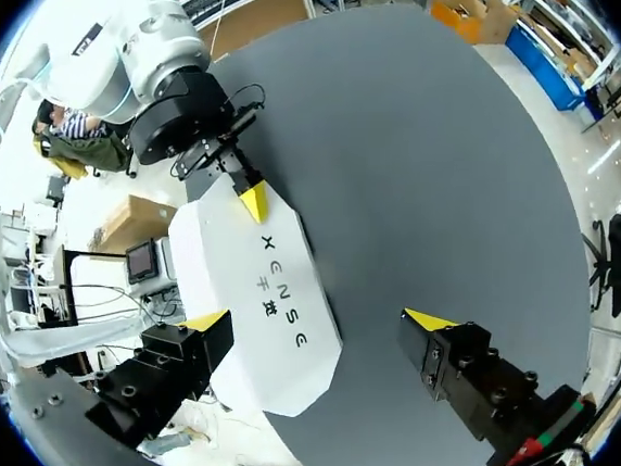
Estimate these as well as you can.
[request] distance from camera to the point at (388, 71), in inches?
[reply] 13.0 in
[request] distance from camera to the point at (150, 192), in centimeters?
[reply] 144.4 cm
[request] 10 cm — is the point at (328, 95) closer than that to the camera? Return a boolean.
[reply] False
